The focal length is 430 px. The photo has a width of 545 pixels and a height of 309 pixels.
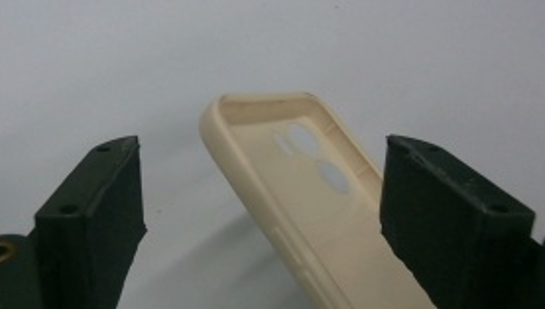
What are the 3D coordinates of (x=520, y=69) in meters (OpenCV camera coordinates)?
(0.196, -0.068, 0.357)

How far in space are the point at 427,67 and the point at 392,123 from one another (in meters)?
0.067

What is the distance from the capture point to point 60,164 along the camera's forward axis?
0.223 m

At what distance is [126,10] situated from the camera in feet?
0.946

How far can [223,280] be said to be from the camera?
217 mm

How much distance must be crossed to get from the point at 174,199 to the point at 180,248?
0.027 m

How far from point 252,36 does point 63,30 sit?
129mm

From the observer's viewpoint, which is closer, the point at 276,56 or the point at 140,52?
the point at 140,52

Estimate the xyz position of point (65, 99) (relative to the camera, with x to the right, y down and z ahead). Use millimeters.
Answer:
(-123, -33, 242)

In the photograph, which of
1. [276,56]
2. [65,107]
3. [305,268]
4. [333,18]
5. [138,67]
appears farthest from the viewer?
[333,18]

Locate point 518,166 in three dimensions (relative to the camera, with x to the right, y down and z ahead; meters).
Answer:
(0.166, 0.008, 0.308)

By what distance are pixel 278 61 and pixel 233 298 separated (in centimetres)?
16.3

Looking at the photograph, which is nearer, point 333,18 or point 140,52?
point 140,52

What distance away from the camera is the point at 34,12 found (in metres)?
0.267

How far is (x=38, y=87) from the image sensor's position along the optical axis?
24.1 centimetres

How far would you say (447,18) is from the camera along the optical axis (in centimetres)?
36.9

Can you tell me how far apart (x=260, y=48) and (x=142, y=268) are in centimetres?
17.1

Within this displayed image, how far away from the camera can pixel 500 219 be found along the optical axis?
2.87 inches

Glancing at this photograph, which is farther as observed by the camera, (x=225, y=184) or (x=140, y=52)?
(x=140, y=52)

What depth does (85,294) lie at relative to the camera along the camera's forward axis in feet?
0.228

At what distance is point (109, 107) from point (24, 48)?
0.070 meters

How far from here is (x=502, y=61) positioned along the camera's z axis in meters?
0.357

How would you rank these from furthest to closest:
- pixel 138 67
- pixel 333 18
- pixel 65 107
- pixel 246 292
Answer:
1. pixel 333 18
2. pixel 138 67
3. pixel 65 107
4. pixel 246 292
